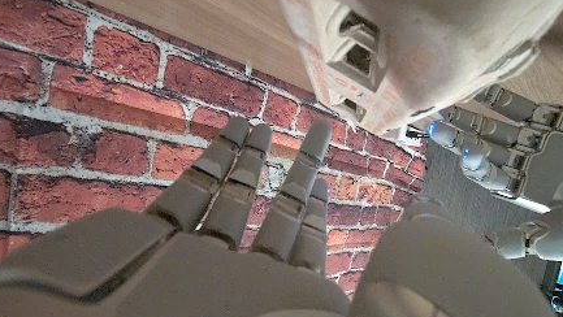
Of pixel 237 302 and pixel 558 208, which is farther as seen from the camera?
pixel 558 208

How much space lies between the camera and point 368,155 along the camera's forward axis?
2.842ft

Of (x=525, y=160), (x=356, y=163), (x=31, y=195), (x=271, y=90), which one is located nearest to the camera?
(x=525, y=160)

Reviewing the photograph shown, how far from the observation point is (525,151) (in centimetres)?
24.9

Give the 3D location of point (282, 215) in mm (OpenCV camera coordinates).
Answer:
(1, 21, 116)

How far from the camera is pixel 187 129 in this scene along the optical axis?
518mm

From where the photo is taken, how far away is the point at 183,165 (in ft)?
1.696

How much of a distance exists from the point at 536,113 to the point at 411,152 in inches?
32.07

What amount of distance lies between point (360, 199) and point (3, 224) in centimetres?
76.6

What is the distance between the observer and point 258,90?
58.7 centimetres

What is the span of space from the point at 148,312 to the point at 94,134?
1.499 ft

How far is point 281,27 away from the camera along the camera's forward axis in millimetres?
359

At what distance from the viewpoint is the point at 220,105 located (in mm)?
547

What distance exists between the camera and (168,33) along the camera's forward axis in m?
0.467

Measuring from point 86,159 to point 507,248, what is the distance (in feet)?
1.699

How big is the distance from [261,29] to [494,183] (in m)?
0.301

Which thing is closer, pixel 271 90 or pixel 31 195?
pixel 31 195

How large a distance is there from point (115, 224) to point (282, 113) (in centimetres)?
57.1

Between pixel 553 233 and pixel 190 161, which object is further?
pixel 190 161

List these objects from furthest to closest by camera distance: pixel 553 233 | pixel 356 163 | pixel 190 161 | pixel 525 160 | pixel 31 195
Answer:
pixel 356 163 > pixel 190 161 > pixel 31 195 > pixel 525 160 > pixel 553 233

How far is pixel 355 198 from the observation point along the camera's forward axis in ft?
2.774

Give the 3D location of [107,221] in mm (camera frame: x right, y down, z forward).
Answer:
(-44, 15, 74)

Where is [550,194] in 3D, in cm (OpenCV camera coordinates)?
(23.4, 2.9, 23.6)
